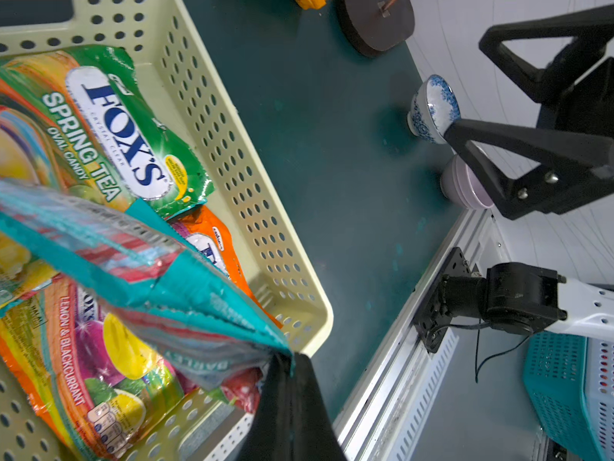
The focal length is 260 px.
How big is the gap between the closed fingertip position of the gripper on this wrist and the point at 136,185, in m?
0.168

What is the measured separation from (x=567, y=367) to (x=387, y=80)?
0.662m

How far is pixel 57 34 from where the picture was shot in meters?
0.162

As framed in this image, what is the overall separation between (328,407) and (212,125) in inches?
12.44

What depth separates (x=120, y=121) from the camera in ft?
0.593

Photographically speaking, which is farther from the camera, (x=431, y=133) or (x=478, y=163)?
(x=431, y=133)

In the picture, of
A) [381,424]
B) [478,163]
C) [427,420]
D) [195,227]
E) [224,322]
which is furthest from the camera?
[427,420]

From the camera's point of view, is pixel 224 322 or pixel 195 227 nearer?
pixel 224 322

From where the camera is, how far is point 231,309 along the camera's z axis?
0.265 feet

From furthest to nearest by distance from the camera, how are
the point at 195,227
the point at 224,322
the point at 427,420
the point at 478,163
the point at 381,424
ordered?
the point at 427,420 → the point at 381,424 → the point at 195,227 → the point at 478,163 → the point at 224,322

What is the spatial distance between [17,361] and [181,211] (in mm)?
136

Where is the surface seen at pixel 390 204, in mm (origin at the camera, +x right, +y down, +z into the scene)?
(135, -41, 428)

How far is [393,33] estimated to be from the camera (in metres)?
0.453

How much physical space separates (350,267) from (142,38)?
1.047 feet

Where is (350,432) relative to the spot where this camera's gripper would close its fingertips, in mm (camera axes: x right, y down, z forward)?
(57, 183, 229)

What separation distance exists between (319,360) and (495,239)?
1.816 feet

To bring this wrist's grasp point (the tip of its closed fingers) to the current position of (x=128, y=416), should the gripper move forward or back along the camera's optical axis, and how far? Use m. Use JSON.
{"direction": "forward", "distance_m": 0.084}

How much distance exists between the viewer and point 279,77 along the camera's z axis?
32.2cm

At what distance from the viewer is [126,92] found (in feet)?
0.618

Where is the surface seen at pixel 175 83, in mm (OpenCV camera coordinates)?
(-119, -124, 223)

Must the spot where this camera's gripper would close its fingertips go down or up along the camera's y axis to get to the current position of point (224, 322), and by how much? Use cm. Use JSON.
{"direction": "up", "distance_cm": 2.1}

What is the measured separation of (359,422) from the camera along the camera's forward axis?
336 mm

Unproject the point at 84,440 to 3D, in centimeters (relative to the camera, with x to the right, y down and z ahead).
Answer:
(-14.9, 13.2, 16.7)

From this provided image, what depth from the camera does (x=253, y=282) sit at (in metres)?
0.270

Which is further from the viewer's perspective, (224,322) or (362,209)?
(362,209)

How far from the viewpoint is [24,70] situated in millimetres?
153

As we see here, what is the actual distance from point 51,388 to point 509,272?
50.9cm
